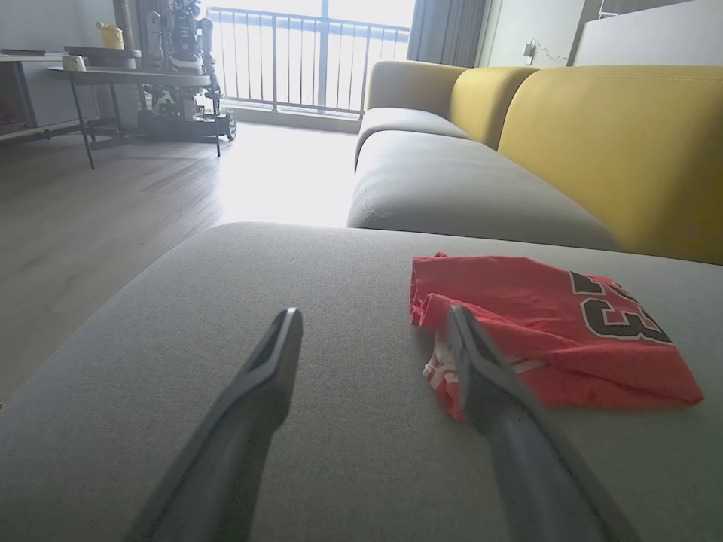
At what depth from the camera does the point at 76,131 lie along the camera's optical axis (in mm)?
2556

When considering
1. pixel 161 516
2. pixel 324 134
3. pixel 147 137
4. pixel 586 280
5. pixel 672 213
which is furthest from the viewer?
pixel 324 134

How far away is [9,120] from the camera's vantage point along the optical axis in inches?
75.23

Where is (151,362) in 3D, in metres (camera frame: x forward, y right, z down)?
(0.292, -0.165, 0.072)

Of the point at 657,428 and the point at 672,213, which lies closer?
the point at 657,428

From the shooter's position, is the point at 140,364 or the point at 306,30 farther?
the point at 306,30

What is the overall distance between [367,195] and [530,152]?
2.540 ft

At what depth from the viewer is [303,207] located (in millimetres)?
1710

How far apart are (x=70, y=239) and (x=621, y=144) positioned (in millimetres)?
1690

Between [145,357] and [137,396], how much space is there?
40 mm

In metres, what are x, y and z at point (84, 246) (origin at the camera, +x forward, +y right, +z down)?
(1.240, -0.933, -0.083)

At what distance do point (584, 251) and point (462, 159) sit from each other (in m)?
0.642

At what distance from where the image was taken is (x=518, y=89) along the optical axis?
1452 mm

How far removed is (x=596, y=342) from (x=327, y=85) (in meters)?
3.906

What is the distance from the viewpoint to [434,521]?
0.211 m

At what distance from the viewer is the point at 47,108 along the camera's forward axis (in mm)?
2013

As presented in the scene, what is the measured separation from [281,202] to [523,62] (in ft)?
5.600

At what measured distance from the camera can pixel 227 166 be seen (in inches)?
85.72

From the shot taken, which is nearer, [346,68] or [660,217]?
[660,217]

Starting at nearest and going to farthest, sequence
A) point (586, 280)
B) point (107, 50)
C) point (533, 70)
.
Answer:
1. point (586, 280)
2. point (533, 70)
3. point (107, 50)

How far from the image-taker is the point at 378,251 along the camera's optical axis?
0.476 meters

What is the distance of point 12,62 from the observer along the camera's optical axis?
177.8 cm

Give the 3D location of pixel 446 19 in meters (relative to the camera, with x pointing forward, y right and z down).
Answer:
(3.175, 0.765, -2.255)
